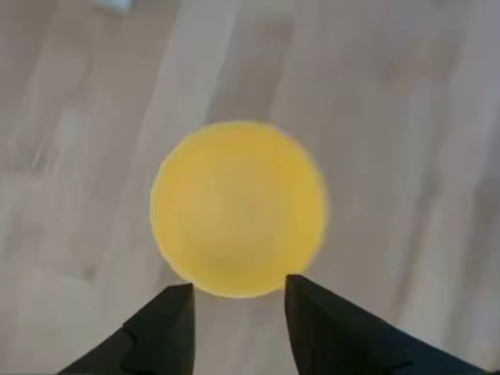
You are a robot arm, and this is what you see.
### which way to nudge the arm for the yellow bowl at pixel <238, 191>, left or right
Right.

### Checking: how far is the yellow bowl at pixel <238, 191> from my camera right now? Give it in cm.
30.2 cm.

